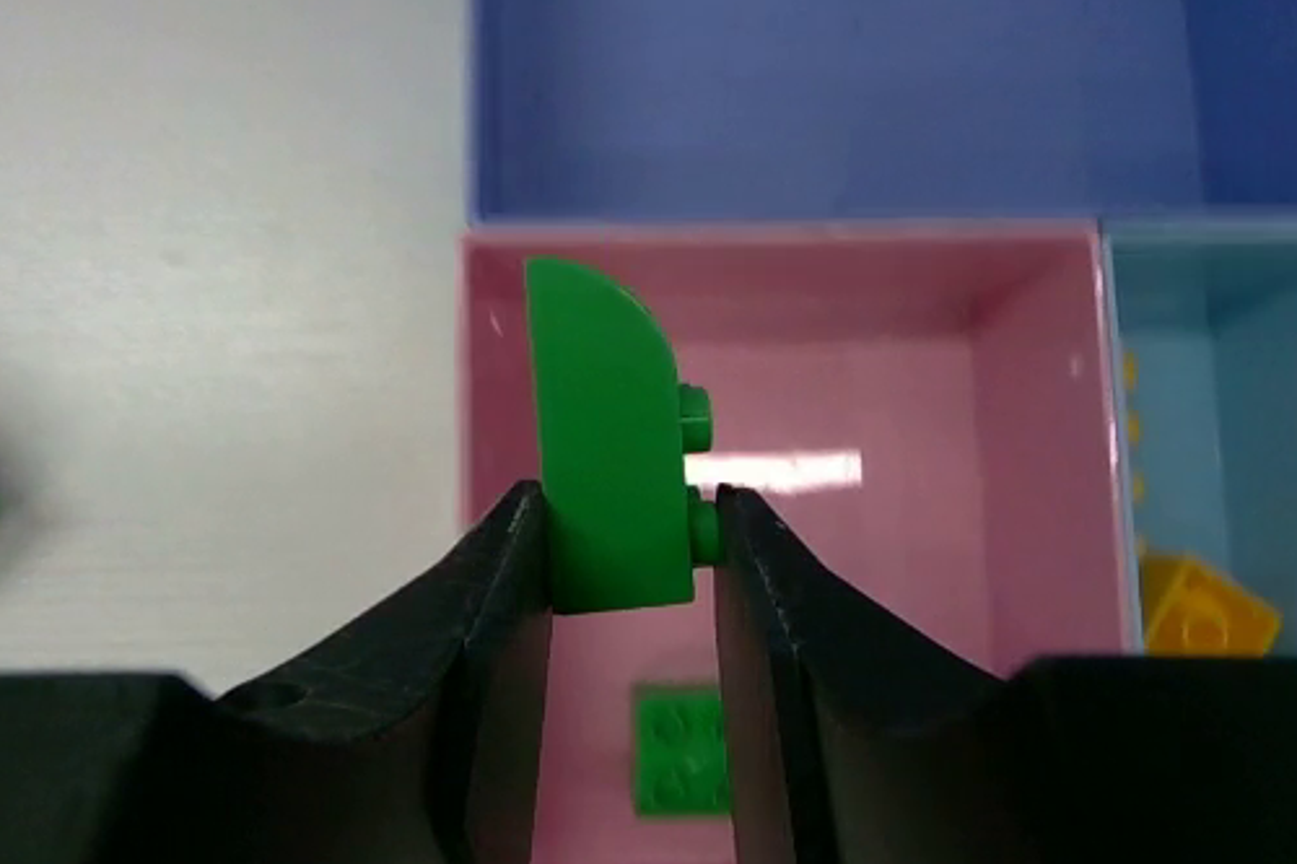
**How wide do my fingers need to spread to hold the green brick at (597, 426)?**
2.3 centimetres

